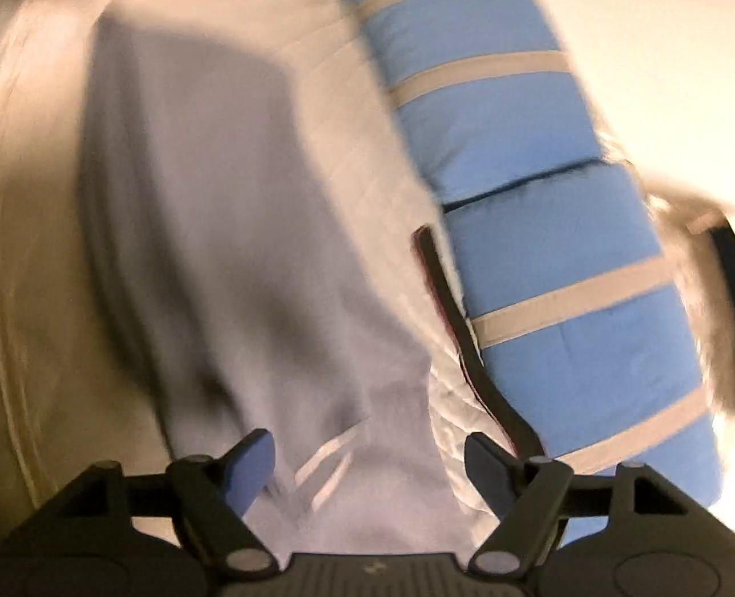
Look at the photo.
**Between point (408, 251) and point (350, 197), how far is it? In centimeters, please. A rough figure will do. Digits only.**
12

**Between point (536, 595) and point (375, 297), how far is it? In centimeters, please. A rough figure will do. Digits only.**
30

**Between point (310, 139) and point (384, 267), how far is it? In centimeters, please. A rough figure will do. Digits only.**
15

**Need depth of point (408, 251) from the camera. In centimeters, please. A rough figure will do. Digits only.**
52

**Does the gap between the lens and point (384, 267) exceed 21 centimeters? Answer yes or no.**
Yes

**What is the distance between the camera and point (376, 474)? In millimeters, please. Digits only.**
265

